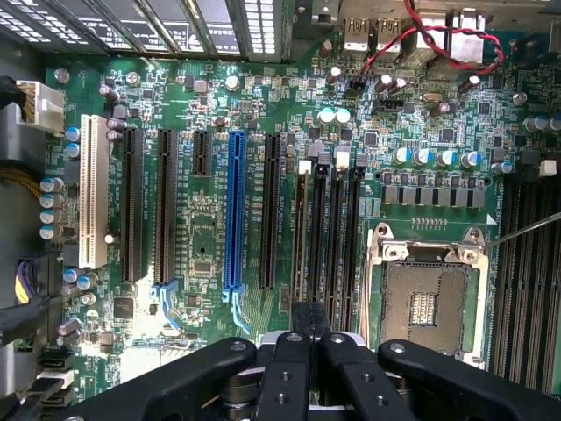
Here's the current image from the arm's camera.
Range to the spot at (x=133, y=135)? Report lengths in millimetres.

191

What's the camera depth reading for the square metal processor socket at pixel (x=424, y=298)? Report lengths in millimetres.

207

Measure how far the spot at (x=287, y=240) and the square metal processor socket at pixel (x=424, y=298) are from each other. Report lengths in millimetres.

90

